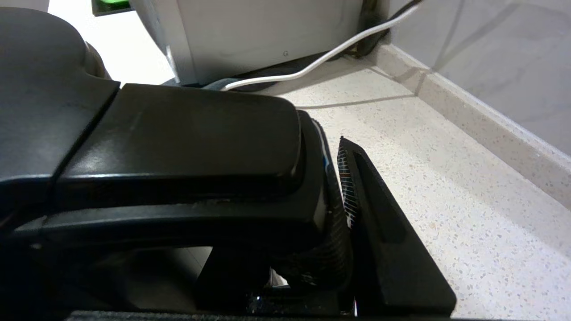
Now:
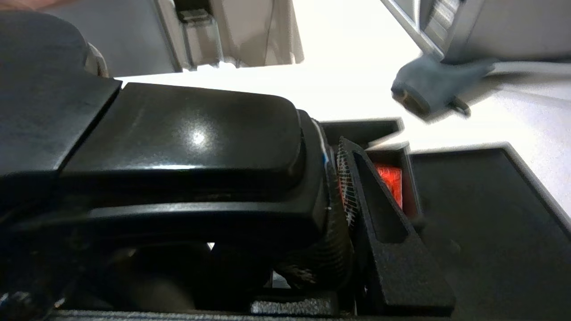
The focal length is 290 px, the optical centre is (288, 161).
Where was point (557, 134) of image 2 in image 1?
hidden
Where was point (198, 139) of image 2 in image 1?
moved
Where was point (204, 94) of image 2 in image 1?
on the gripper
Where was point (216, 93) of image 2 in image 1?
on the gripper
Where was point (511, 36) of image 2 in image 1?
[239, 50]
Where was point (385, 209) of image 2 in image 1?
on the gripper
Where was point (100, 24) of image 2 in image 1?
out of view
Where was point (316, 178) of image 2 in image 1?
on the gripper
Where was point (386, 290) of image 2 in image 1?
on the gripper
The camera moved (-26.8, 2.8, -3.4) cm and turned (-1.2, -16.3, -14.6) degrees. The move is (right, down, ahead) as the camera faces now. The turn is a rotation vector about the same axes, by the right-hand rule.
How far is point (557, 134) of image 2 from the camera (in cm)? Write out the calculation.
Same point in image 1: hidden, so can't triangulate
Depth by eye ≈ 41.8 cm
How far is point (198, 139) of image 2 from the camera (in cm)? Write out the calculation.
Same point in image 1: it moved, so can't triangulate
Depth by eye ≈ 6.2 cm
